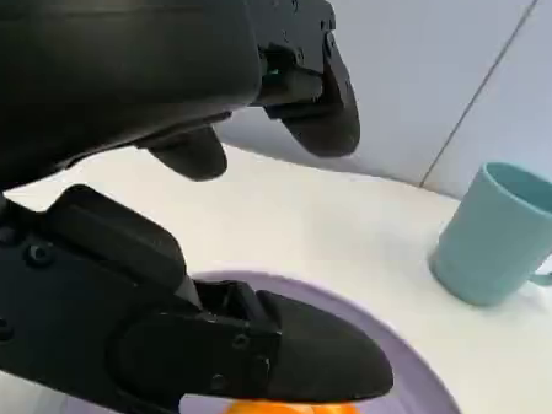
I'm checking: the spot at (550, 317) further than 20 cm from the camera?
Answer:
Yes
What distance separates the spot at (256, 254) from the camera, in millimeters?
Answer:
362 mm or so.
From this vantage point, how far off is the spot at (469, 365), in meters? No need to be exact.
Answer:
Close to 0.33 m.
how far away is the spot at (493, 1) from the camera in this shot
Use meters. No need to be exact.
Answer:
The camera is 0.41 m from the spot at (493, 1).
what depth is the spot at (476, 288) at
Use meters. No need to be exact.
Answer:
Close to 0.38 m.
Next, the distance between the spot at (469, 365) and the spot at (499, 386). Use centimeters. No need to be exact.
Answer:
Best guess: 2 cm.
